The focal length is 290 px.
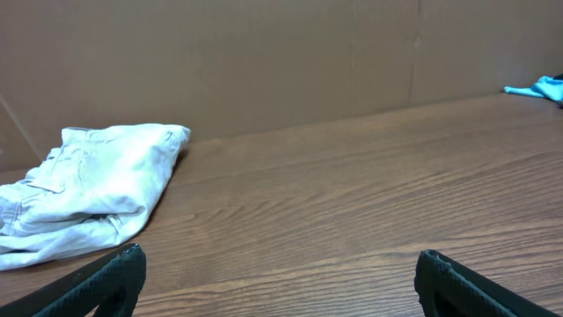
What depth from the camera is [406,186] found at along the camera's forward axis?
0.40 metres

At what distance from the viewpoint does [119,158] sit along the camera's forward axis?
417mm

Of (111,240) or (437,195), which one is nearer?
(111,240)

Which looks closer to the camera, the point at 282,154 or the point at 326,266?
the point at 326,266

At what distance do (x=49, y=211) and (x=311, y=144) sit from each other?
0.41 m

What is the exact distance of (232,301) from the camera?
273 millimetres

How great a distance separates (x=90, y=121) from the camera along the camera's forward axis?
56.1 cm

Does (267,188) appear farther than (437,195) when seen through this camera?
Yes

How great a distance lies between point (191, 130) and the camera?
23.70 inches

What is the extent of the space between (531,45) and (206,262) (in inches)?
31.76

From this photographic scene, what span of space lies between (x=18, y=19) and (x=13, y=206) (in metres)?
0.32

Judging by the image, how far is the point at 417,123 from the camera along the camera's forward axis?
1.880 feet

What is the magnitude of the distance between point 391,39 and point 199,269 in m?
0.55

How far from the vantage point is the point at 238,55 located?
0.54 m

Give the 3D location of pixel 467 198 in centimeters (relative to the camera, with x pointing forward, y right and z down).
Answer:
(36.4, 23.7, 5.0)

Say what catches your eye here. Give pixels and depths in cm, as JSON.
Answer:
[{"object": "wall", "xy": [263, 61], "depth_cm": 55.3}]

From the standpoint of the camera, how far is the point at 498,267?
27.4 cm

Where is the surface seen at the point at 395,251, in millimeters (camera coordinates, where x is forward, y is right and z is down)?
(304, 121, 98)
